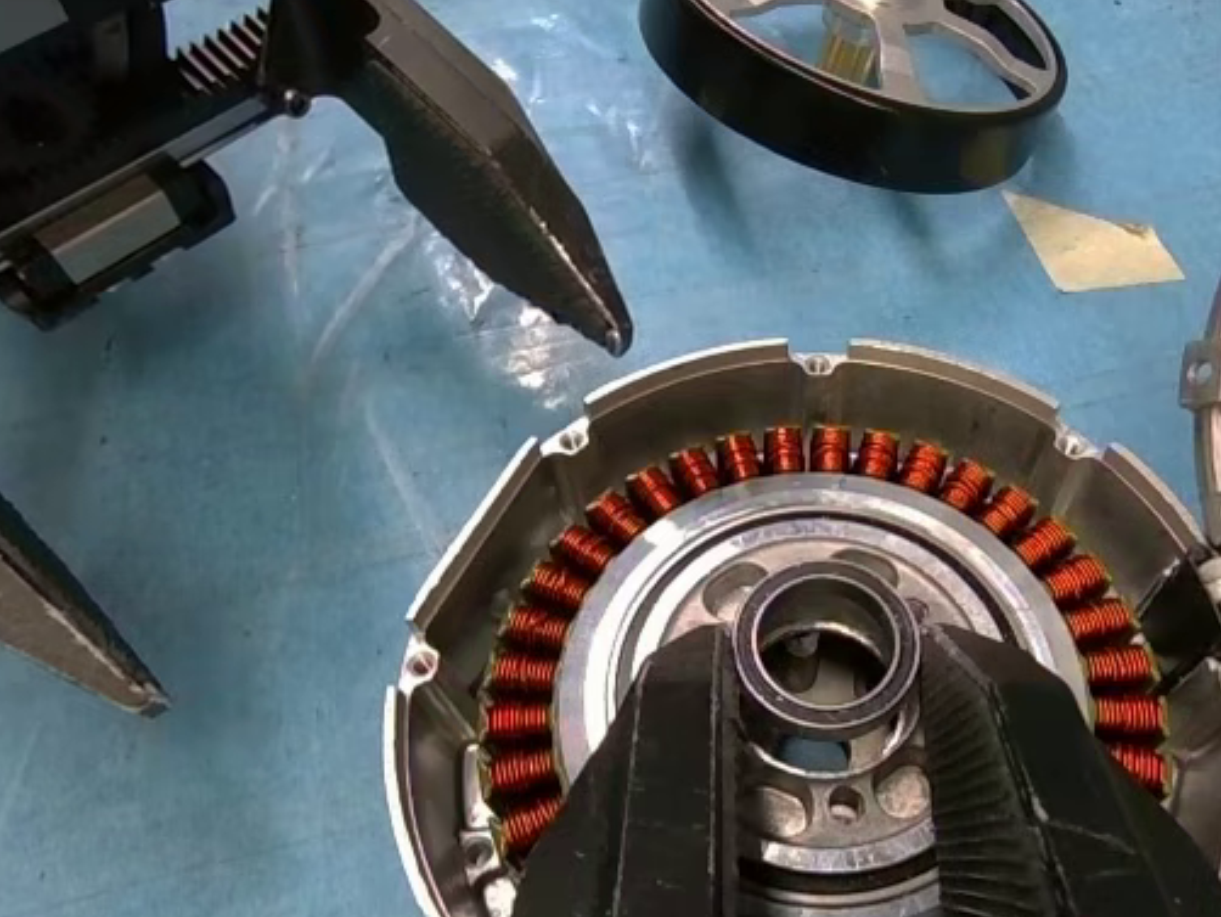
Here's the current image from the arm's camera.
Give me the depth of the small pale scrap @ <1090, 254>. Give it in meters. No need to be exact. 0.18 m.
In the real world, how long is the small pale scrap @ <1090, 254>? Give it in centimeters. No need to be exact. 3 cm.
